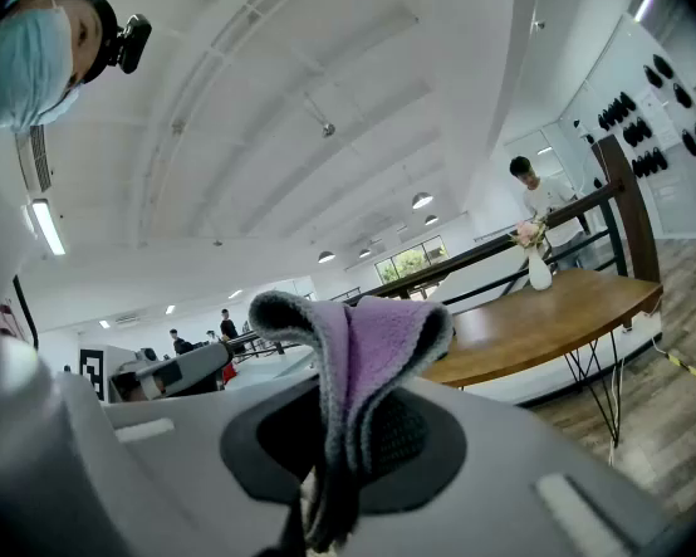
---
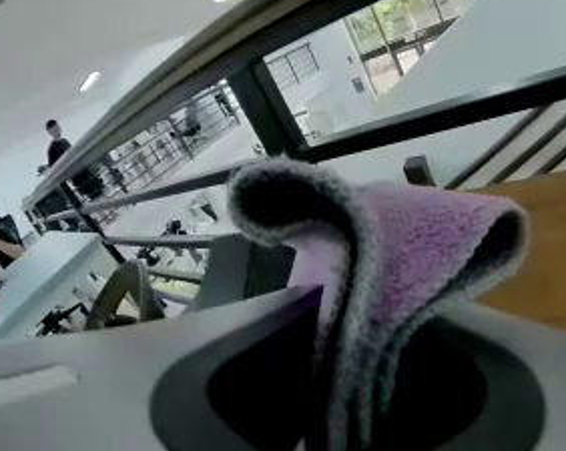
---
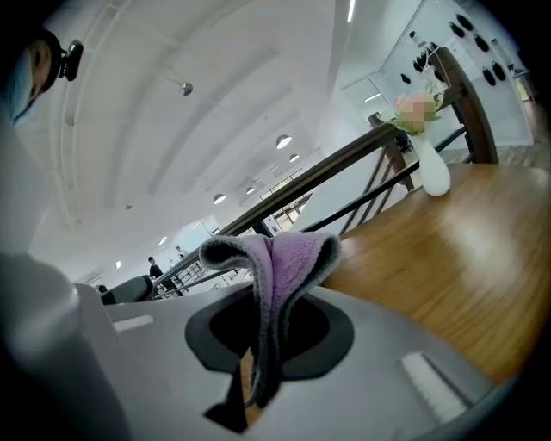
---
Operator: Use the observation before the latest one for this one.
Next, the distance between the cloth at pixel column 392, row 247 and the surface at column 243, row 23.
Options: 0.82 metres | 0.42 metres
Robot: 0.42 metres
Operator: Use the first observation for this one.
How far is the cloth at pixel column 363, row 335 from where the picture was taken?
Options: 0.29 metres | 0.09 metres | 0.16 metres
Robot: 0.09 metres
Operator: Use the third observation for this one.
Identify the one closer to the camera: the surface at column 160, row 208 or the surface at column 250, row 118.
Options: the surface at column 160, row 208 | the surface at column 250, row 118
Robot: the surface at column 250, row 118
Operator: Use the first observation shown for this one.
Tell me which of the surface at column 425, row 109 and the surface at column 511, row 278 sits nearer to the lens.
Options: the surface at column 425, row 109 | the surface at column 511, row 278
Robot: the surface at column 511, row 278
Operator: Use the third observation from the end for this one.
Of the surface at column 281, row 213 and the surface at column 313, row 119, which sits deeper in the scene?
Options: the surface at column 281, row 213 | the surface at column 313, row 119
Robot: the surface at column 281, row 213
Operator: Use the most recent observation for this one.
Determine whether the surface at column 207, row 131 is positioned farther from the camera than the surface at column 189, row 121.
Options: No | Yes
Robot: Yes
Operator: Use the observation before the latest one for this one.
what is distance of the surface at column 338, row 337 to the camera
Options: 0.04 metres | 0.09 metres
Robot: 0.09 metres
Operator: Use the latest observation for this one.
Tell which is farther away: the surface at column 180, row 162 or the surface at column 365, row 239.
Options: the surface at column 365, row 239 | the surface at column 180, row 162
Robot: the surface at column 180, row 162
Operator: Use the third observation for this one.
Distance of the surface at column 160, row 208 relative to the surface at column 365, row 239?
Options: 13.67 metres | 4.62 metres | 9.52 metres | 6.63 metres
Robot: 6.63 metres
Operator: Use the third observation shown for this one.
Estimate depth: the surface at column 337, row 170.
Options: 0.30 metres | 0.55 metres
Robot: 0.55 metres
